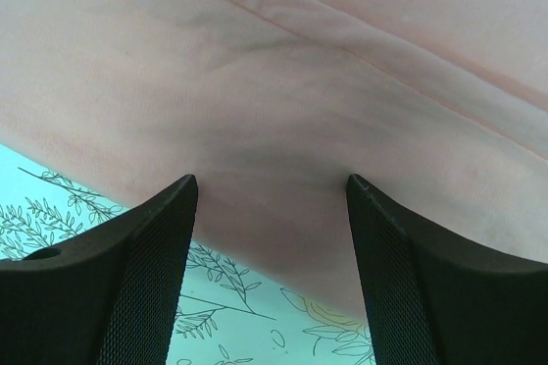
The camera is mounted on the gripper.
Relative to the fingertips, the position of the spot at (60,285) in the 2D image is lower.
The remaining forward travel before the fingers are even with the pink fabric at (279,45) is 1.4 in.
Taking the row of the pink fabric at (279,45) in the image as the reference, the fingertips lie below it.
